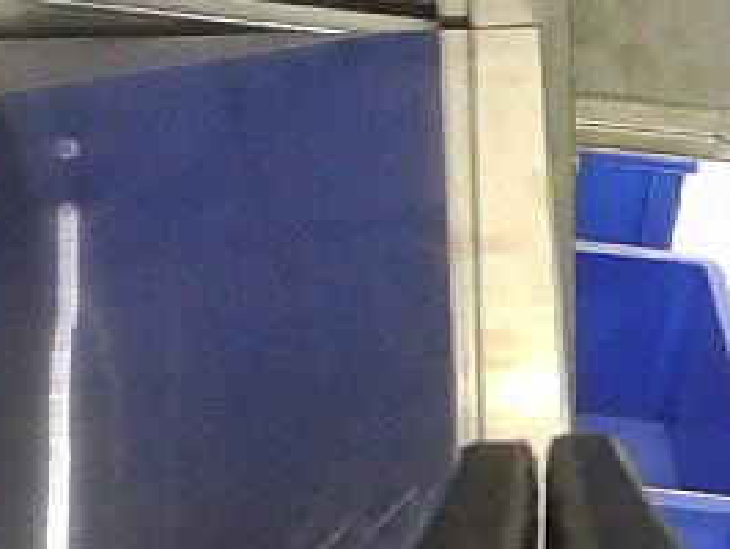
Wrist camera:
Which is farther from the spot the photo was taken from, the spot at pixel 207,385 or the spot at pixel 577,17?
the spot at pixel 577,17

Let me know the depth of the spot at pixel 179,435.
around 388 mm

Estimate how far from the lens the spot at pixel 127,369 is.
around 420 mm

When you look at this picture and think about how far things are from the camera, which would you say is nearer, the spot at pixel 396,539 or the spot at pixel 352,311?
the spot at pixel 396,539

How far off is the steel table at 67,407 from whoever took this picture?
around 404 mm

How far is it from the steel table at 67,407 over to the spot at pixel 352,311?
around 91 mm

